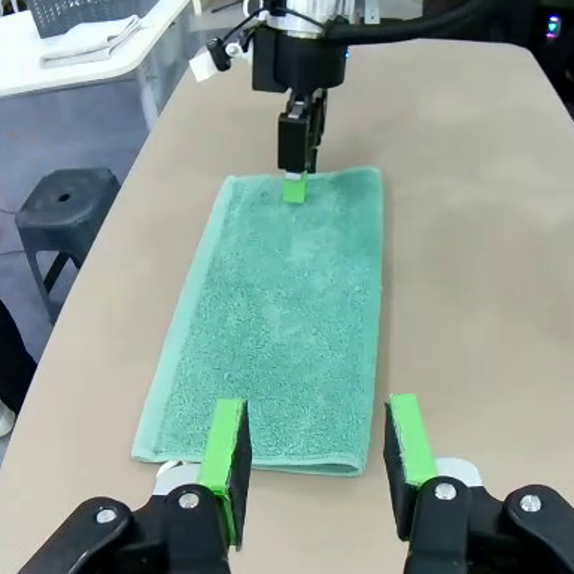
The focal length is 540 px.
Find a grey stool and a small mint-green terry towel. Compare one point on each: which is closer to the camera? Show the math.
Grey stool: at (61, 215), depth ≈ 133.8 cm
Small mint-green terry towel: at (275, 327), depth ≈ 47.2 cm
Compare the depths: 47.2 < 133.8
Answer: small mint-green terry towel
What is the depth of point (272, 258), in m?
0.530
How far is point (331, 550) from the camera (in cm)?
34.1
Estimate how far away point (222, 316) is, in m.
0.482
